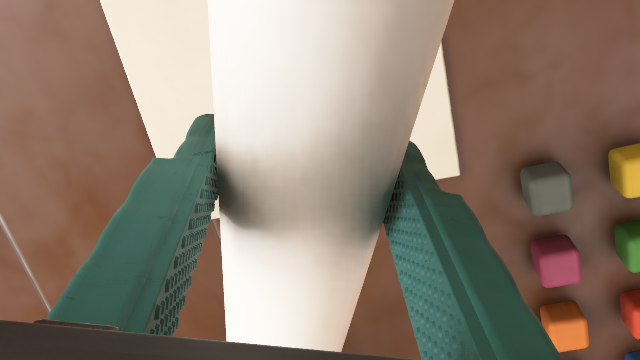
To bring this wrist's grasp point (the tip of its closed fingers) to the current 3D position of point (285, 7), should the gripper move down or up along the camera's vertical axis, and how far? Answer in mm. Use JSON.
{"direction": "up", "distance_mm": 24}

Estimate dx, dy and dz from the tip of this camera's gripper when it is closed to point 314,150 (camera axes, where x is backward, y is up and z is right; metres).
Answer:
(0.074, -0.001, 0.005)

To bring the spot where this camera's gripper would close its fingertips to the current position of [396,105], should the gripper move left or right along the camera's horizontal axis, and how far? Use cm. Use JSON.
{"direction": "right", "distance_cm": 2.3}

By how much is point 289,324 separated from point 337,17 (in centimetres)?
12.9

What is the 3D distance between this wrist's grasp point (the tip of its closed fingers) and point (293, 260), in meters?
0.049

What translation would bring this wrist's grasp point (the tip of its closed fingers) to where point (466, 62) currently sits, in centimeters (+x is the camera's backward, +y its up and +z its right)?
(-10.9, 5.7, 8.7)

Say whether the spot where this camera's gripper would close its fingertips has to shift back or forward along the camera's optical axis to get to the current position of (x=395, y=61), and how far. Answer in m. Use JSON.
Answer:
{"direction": "back", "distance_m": 0.090}

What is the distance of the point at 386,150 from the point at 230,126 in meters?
0.040

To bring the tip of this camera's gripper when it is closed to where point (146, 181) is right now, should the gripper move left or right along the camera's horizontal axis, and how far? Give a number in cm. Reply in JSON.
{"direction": "left", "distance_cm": 3.8}

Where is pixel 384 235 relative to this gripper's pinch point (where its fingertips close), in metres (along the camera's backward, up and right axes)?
(-0.155, -0.044, 0.047)

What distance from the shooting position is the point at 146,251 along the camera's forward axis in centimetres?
11.4

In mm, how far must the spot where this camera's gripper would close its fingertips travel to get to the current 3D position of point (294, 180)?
66

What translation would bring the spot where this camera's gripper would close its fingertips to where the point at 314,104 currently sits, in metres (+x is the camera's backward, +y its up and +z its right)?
(0.085, 0.008, 0.005)

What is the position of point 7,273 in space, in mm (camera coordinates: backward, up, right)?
(-396, -65, -218)

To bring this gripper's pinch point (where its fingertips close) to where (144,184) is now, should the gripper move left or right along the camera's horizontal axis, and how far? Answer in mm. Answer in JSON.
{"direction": "left", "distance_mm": 38}

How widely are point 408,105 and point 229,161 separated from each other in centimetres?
5.1

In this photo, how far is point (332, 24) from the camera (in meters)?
0.107

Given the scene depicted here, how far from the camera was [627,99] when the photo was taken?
1.045 feet

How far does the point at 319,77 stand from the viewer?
11.7 cm

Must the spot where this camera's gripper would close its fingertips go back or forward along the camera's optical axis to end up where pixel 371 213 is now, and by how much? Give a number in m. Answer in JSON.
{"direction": "back", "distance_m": 0.044}
